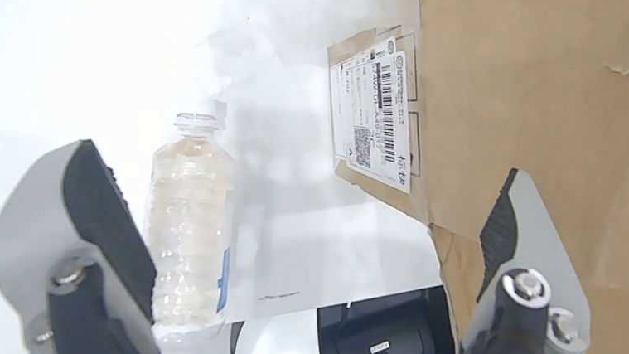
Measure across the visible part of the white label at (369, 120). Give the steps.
Physical size: about 8.0 cm
Edges: (367, 50), (372, 176)
Size in pixels = sqrt((372 - 367)^2 + (176 - 50)^2) = 126 px
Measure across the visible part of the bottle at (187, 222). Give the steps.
Physical size: about 6.9 cm
Edges: (149, 221), (230, 225)
Size in pixels = sqrt((230 - 149)^2 + (225 - 221)^2) = 81 px
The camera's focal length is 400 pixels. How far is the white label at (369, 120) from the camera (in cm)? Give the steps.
Distance = focal length * physical size / size in pixels = 400 * 8.0 / 126 = 25.4 cm
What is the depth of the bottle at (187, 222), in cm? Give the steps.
Distance = focal length * physical size / size in pixels = 400 * 6.9 / 81 = 34.1 cm
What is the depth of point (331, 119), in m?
0.397
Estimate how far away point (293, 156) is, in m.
0.392
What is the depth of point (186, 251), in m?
0.330
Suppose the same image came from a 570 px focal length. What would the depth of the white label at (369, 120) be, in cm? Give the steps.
Distance = focal length * physical size / size in pixels = 570 * 8.0 / 126 = 36.2 cm
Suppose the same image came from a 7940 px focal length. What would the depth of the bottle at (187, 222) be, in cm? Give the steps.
Distance = focal length * physical size / size in pixels = 7940 * 6.9 / 81 = 676.4 cm
